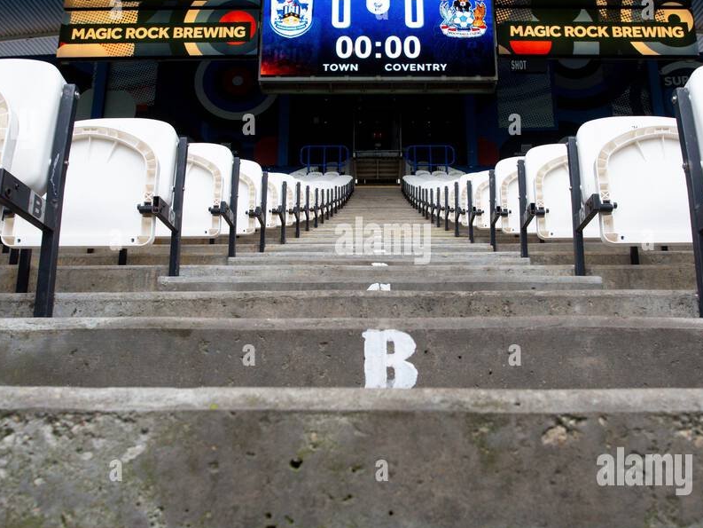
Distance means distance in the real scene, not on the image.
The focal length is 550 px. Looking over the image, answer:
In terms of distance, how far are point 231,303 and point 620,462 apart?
130 cm

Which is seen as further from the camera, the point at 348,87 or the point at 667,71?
the point at 667,71

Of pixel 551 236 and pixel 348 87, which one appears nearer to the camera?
pixel 551 236

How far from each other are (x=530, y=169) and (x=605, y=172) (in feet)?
4.21

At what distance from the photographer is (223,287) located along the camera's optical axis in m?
2.44

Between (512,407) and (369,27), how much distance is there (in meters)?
8.50

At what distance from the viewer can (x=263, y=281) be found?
2435mm

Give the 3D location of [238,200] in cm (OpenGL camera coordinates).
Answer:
(-86, 48, -436)

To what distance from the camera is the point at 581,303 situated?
5.99 feet

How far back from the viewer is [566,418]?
0.90m

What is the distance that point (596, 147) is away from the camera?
2.58 m

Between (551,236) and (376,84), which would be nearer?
(551,236)

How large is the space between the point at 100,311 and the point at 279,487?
1.24m

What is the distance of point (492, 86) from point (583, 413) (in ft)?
27.6

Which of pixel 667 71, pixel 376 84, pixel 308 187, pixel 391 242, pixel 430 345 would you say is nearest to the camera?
pixel 430 345

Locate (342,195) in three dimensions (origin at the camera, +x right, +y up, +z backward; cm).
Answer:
(-16, 144, -1185)

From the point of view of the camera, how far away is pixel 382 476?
2.95 ft

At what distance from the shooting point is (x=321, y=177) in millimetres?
13225

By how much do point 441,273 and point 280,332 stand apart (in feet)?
4.90

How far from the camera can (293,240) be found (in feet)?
18.8

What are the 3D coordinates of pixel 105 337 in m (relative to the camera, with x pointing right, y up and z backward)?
(-0.59, -0.18, -1.37)

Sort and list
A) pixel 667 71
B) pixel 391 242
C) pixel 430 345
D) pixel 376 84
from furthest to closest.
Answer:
pixel 667 71, pixel 376 84, pixel 391 242, pixel 430 345

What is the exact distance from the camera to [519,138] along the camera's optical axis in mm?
15012
